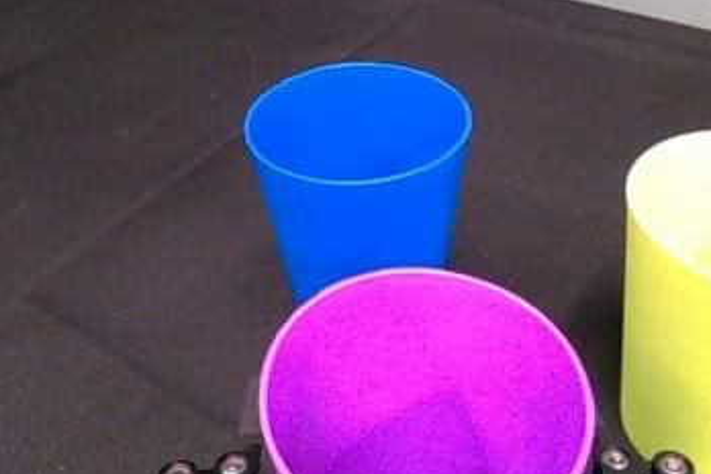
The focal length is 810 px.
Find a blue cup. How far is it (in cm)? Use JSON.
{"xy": [354, 141], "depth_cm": 26.5}
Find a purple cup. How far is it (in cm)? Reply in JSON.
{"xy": [428, 403], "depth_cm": 18.3}
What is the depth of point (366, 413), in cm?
18.3
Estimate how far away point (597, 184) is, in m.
0.331
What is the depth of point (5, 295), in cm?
29.1
